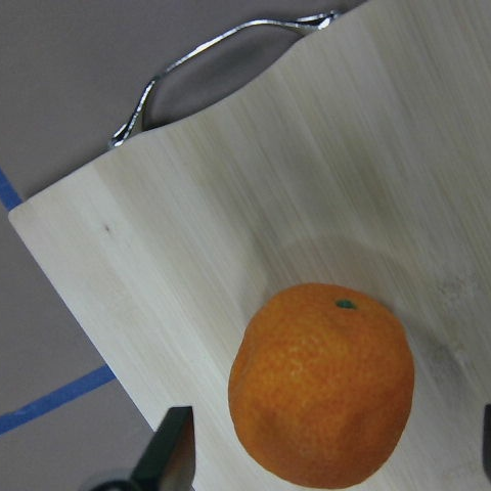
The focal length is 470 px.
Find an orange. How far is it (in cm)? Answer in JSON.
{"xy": [321, 386], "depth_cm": 14.2}
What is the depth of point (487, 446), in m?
0.145
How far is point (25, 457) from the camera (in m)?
0.248
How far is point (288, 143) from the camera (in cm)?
17.2
